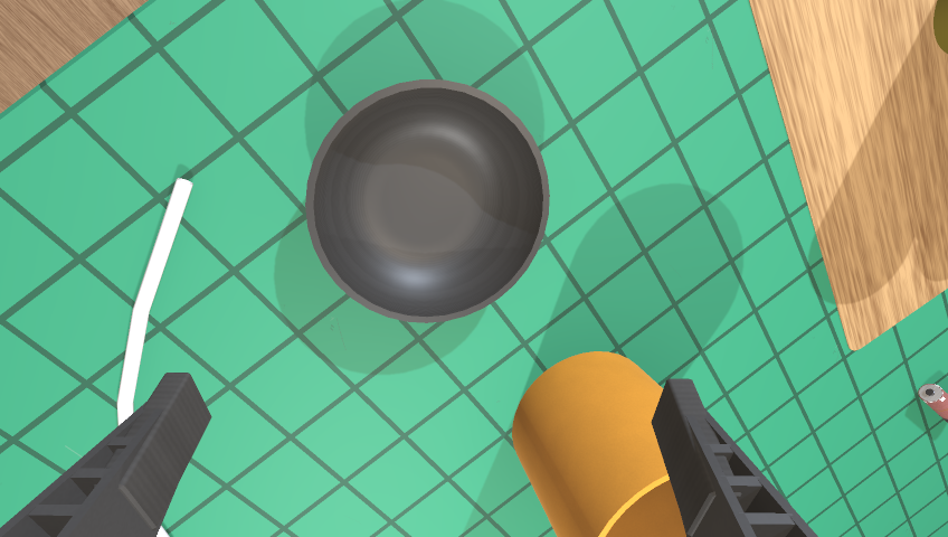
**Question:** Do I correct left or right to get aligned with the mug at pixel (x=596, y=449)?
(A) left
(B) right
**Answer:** (B) right

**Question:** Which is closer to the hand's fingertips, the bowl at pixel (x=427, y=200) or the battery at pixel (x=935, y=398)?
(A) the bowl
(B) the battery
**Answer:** (A) the bowl

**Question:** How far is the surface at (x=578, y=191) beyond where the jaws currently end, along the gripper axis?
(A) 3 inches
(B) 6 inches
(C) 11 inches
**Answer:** (B) 6 inches

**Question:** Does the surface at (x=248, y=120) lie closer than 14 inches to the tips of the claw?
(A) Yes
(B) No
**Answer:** (A) Yes

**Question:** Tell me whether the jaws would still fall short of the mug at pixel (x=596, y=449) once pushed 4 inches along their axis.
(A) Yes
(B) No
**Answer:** (B) No

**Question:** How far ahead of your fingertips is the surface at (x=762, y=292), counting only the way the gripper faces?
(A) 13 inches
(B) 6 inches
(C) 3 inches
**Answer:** (B) 6 inches

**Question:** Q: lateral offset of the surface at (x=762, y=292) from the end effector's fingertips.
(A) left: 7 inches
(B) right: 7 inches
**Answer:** (B) right: 7 inches

